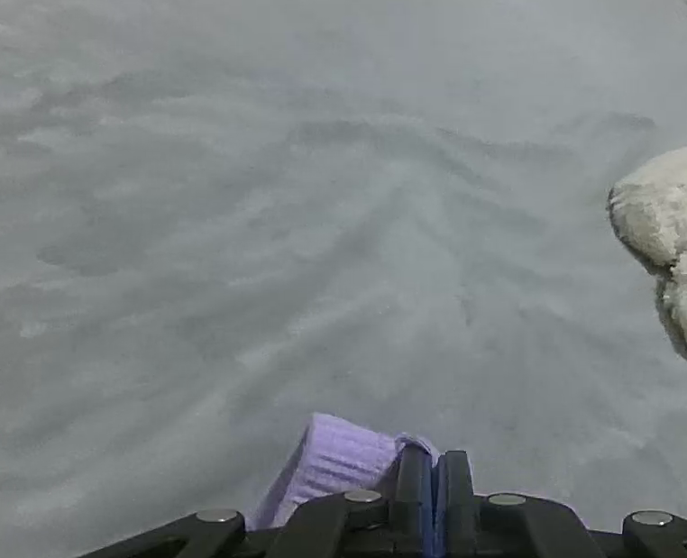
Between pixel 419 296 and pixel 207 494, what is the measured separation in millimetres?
144

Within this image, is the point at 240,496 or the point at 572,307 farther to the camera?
the point at 572,307

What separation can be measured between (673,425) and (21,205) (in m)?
0.343

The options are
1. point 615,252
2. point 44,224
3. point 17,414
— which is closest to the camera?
point 17,414

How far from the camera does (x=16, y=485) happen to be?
0.202 meters

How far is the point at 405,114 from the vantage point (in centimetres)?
41.1

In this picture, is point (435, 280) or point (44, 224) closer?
point (44, 224)

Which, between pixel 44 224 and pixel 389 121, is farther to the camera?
pixel 389 121

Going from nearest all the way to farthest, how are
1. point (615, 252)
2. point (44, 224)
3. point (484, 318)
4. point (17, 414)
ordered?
point (17, 414), point (44, 224), point (484, 318), point (615, 252)

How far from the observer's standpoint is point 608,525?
0.885 ft

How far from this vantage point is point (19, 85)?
0.322 meters

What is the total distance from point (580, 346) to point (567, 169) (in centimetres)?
15.6

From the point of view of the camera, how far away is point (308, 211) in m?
0.329

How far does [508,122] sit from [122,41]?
0.862 feet

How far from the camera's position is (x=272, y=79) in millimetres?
389

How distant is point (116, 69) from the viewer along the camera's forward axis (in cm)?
35.4

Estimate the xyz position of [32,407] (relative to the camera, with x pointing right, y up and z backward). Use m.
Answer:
(-0.114, -0.045, -0.222)

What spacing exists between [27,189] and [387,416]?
0.191 metres

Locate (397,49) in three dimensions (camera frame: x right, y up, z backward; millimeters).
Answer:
(35, 166, -465)

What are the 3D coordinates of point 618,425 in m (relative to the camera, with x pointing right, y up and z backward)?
(0.136, -0.073, -0.309)

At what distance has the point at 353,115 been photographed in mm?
391

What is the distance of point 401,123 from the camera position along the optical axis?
40.3cm

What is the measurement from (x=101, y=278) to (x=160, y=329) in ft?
0.116
